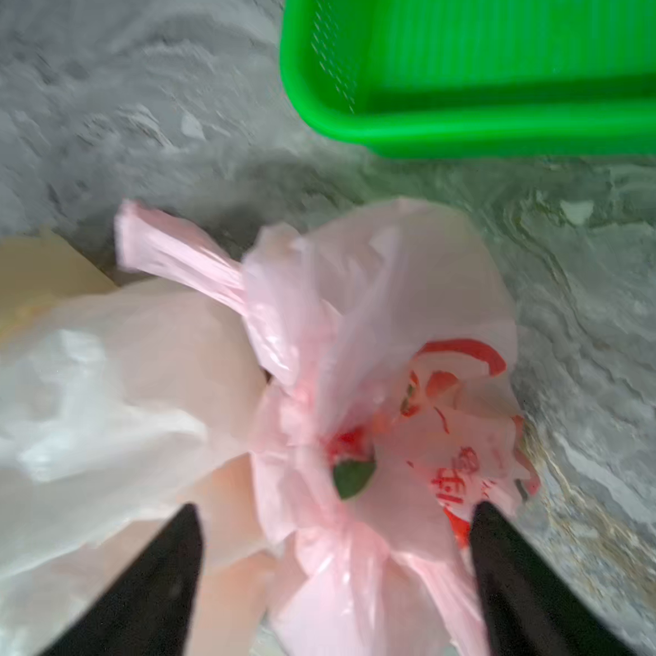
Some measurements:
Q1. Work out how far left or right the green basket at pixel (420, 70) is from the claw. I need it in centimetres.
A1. The arm's lateral step to align the jaws with the green basket at pixel (420, 70) is 6.7 centimetres to the right.

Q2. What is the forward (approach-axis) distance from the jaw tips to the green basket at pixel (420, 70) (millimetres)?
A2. Looking down the gripper's axis, the fingertips are behind the green basket at pixel (420, 70) by 314 millimetres.

